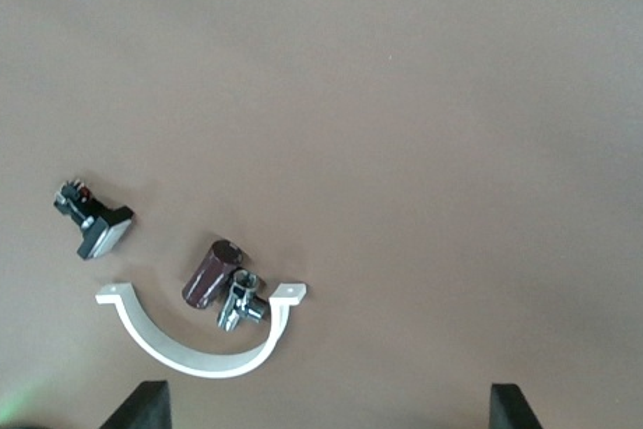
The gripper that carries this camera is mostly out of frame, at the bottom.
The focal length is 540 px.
### Relative to the hand, does the white curved clip seen at (200, 348) fall on the left or right?
A. right
B. left
B. left

### whats the distance gripper tips -> the small dark cylinder seen at (213, 273)
A. 67.5 centimeters
B. 31.5 centimeters
C. 14.7 centimeters
D. 6.8 centimeters
B. 31.5 centimeters

### Would the white curved clip seen at (200, 348) remain out ahead of the end effector after it moves 20 centimeters forward?
A. Yes
B. No
A. Yes

